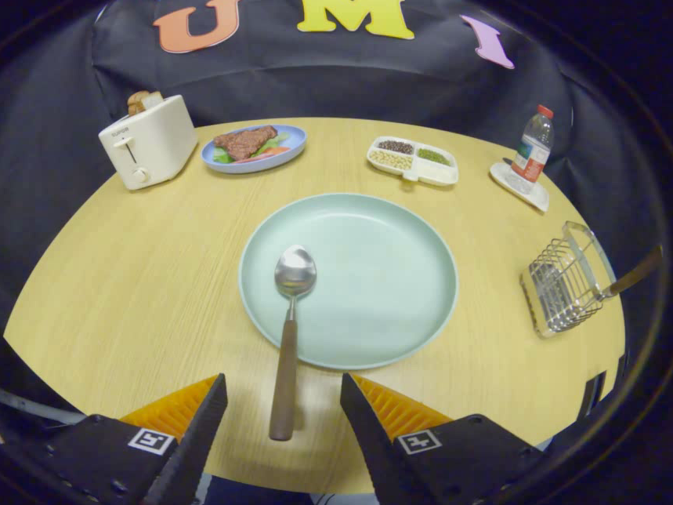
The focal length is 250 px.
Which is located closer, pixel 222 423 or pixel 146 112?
pixel 222 423

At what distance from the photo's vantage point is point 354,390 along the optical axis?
0.121 m

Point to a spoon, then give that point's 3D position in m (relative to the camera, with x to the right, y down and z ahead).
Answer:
[290, 334], at (-0.031, 0.066, 0.168)

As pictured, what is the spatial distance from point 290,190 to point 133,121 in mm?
322

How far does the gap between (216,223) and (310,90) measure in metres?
0.699

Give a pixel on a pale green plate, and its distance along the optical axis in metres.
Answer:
(380,295), 0.231 metres

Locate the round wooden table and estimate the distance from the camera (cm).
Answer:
(137, 295), 21.1 cm

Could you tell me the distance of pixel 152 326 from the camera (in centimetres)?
18.8

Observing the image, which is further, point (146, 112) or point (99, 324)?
point (146, 112)

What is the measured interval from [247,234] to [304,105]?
705mm

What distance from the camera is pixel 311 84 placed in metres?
0.658

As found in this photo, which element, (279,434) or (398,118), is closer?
(279,434)

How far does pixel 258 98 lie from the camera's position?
26.98 inches

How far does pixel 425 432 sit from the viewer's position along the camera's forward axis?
0.067 m

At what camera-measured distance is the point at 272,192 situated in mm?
358

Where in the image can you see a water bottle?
(533, 150)

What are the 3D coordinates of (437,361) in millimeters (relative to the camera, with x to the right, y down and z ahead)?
(93, 105, 189)

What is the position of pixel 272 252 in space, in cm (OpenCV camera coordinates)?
(-6.6, 0.0, 25.4)

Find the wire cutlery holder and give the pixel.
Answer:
[560,287]

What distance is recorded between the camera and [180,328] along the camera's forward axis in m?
0.192

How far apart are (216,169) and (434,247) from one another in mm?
376

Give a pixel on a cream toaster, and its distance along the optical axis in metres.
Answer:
[149, 142], 0.309 metres

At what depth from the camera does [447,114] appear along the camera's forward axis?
0.704m
